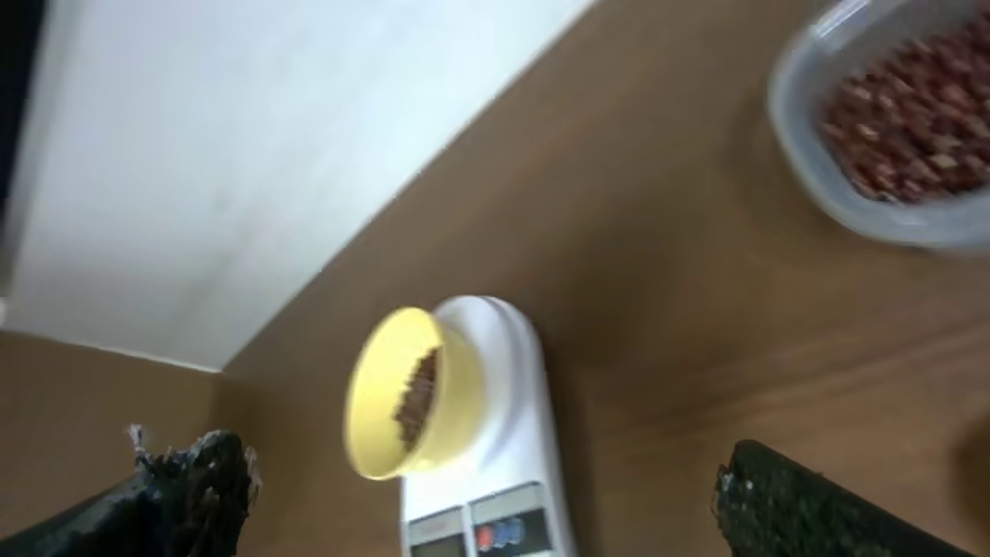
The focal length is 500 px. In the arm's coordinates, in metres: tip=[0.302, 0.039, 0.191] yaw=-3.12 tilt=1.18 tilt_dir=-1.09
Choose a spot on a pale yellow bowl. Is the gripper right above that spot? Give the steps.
Pale yellow bowl: pixel (410, 333)
Going straight down, the gripper lands at: (837, 528)
Gap right in the picture ≈ -0.232 m
Gap up in the picture ≈ 0.146 m
Picture right, in the arm's axes = (cos(yaw), sin(yaw)) = (cos(-3.12), sin(-3.12)) = (-1.000, -0.022)
Picture up, in the arm's axes = (-sin(yaw), cos(yaw)) = (0.022, -1.000)
Move = gap right × picture right + gap up × picture up = -0.232 × (-1.000, -0.022) + 0.146 × (0.022, -1.000) = (0.235, -0.141) m
Target = tip + move = (0.302, 0.039) + (0.235, -0.141) = (0.537, -0.102) m
Length of the move = √(0.235² + (-0.141)²) = 0.274 m
Lined up (within 0.02 m)? 0.274 ≥ 0.02, so no
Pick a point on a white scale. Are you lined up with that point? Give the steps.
White scale: pixel (483, 505)
Going straight down, the gripper lands at: (837, 528)
Gap right in the picture ≈ -0.197 m
Gap up in the picture ≈ 0.024 m
Picture right, in the arm's axes = (cos(yaw), sin(yaw)) = (cos(-3.12), sin(-3.12)) = (-1.000, -0.022)
Picture up, in the arm's axes = (-sin(yaw), cos(yaw)) = (0.022, -1.000)
Move = gap right × picture right + gap up × picture up = -0.197 × (-1.000, -0.022) + 0.024 × (0.022, -1.000) = (0.198, -0.020) m
Target = tip + move = (0.302, 0.039) + (0.198, -0.020) = (0.500, 0.019) m
Length of the move = √(0.198² + (-0.020)²) = 0.199 m
Lined up (within 0.02 m)? 0.199 ≥ 0.02, so no
